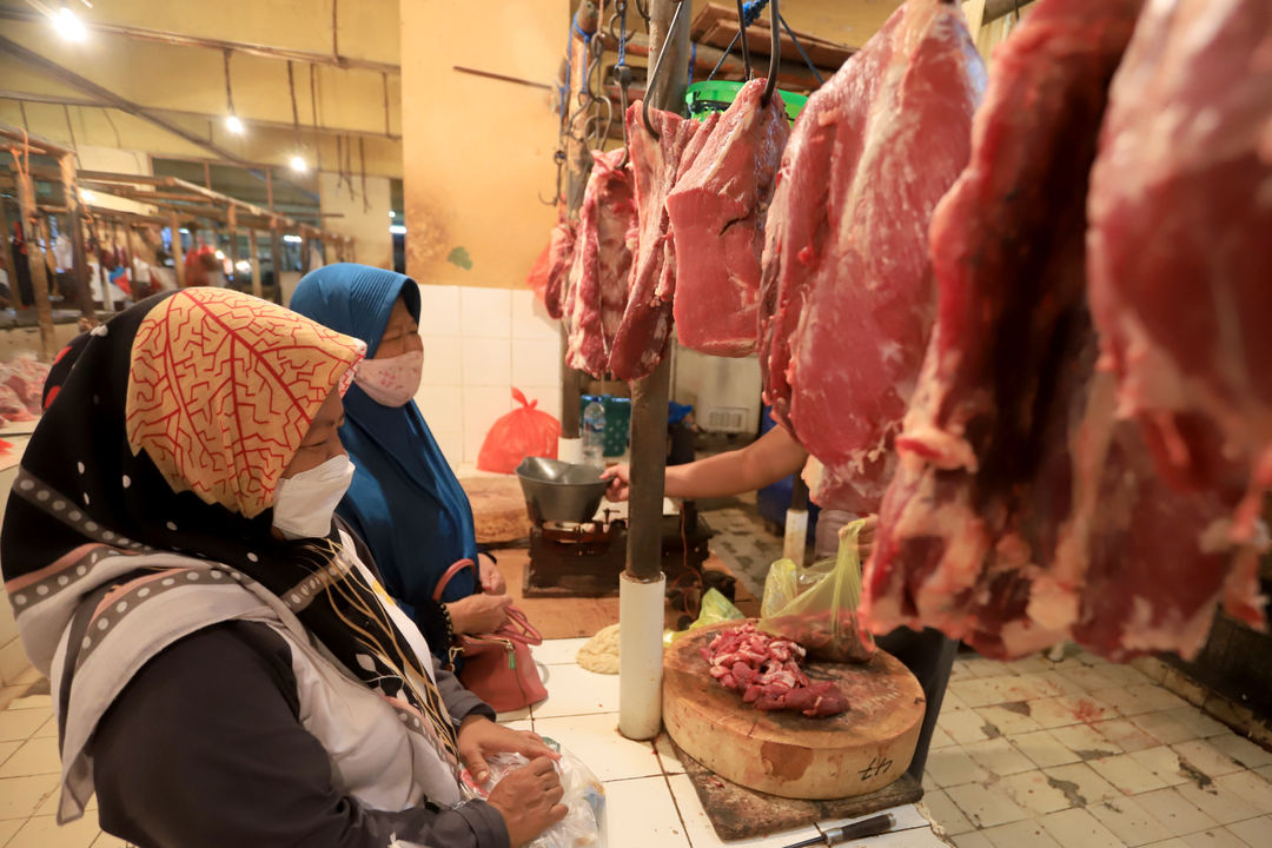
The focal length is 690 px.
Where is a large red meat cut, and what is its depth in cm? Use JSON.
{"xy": [726, 224], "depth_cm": 86.0}
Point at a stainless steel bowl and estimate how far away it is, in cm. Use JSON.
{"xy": [560, 490], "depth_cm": 171.1}
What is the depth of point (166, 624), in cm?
71.7
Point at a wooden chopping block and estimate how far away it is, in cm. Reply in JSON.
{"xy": [793, 734], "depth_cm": 109.1}
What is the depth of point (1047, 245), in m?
0.497
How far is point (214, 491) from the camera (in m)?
0.804
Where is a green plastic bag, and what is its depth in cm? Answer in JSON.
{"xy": [820, 603], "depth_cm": 132.1}
